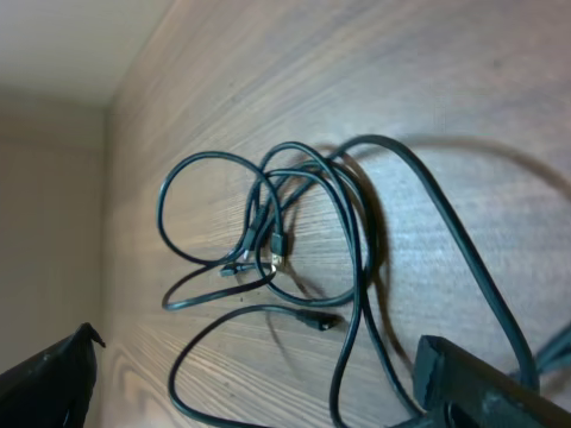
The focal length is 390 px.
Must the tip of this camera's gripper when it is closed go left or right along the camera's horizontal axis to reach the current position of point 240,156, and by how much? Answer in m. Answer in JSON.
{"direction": "left", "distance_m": 0.041}

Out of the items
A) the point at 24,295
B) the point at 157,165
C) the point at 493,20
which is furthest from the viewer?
the point at 24,295

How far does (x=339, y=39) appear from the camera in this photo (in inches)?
11.50

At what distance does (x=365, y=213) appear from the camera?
0.262 m

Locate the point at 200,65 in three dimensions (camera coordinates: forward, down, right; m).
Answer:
(0.492, -0.192, -0.111)

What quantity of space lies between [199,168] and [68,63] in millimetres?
463

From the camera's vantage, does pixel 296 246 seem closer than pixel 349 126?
No

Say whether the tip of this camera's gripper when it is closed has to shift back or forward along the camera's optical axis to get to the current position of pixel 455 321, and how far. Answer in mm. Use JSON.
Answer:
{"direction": "forward", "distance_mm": 120}

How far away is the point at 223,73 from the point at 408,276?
320 mm

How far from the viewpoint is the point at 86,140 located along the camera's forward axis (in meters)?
0.893

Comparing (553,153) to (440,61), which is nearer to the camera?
(553,153)

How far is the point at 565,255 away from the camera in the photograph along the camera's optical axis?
177mm

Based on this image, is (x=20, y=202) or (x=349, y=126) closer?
(x=349, y=126)

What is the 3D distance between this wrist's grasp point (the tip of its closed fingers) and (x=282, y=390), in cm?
26.3

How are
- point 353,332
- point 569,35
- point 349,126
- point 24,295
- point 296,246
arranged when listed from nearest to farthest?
point 569,35 → point 353,332 → point 349,126 → point 296,246 → point 24,295

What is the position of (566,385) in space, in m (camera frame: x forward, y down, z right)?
(0.175, 0.075, 0.122)

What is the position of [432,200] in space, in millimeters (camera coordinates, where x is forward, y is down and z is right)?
(216, -7, 80)

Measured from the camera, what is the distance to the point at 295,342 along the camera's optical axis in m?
0.320

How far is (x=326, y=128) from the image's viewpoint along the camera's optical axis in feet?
0.985

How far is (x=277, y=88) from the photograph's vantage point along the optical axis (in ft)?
1.163

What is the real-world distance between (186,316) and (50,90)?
2.143 ft

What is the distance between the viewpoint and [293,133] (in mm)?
333

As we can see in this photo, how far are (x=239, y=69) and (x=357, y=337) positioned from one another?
295 millimetres

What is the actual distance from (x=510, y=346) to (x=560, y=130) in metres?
0.104

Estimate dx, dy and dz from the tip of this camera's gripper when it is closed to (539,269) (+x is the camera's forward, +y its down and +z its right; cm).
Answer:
(9.0, -0.9, 12.3)

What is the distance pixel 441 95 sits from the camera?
22.6 cm

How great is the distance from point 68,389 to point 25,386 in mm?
16
